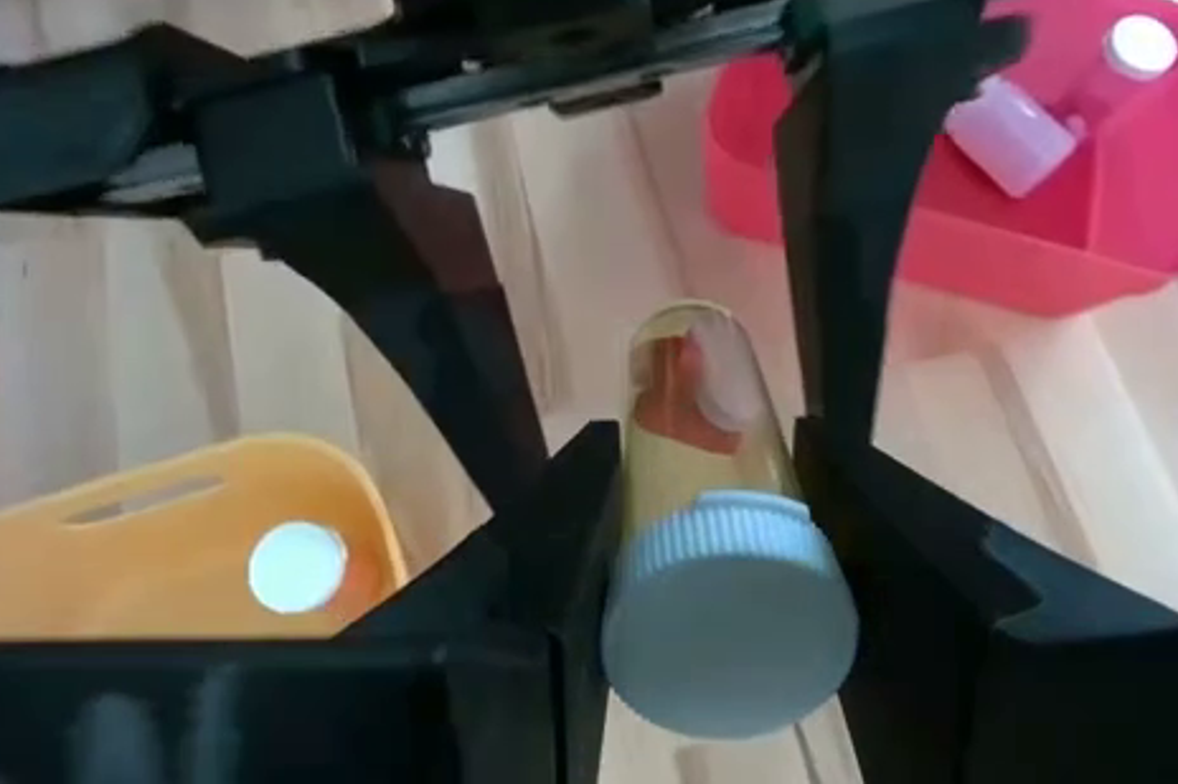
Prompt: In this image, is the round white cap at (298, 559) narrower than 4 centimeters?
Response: Yes.

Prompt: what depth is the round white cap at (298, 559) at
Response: 0.245 meters.

